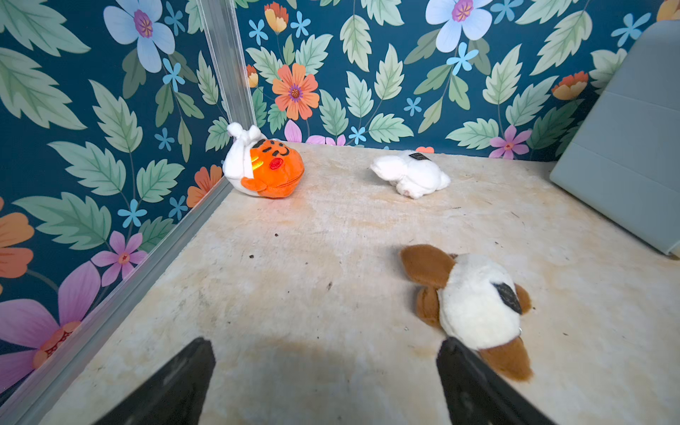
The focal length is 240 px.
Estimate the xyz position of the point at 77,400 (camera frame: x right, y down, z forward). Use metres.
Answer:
(-0.174, 0.120, 0.162)

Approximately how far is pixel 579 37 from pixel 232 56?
1.645 ft

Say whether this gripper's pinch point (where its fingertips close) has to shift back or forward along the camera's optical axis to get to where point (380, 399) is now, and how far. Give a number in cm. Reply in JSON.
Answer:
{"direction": "forward", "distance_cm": 6.2}

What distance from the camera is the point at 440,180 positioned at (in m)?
0.305

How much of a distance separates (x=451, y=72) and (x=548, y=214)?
0.762 feet

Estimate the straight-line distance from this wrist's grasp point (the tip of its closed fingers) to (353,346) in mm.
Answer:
98

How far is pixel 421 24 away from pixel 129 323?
0.475 meters

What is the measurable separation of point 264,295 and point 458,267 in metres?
0.167

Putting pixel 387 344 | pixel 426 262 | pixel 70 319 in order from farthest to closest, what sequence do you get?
pixel 70 319 > pixel 426 262 > pixel 387 344

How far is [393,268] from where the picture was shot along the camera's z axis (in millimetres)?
233

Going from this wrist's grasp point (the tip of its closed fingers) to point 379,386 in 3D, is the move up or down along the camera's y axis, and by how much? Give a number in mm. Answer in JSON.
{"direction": "down", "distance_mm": 60}

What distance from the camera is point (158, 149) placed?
0.316m

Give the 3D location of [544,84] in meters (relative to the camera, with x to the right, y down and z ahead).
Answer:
(0.315, -0.177, 0.348)

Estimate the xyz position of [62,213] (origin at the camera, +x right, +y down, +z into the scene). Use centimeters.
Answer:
(-25.9, 0.0, 22.8)

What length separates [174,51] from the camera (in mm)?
322

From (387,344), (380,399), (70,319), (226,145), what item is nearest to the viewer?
(380,399)

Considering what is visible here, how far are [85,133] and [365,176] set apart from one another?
32.8 centimetres

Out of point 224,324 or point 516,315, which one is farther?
point 224,324

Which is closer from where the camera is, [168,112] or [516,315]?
[516,315]

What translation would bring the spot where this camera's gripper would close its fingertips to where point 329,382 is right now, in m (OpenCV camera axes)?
(-0.001, 0.059, 0.070)

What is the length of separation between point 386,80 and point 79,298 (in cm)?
47.4

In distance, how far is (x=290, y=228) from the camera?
282mm

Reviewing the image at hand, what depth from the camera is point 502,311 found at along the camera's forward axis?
15.9 centimetres

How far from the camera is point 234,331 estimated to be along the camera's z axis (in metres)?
0.193

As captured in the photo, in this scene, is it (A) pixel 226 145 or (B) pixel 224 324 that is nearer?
(B) pixel 224 324

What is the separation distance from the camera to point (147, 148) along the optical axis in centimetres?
30.1

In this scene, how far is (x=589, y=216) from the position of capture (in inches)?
11.20
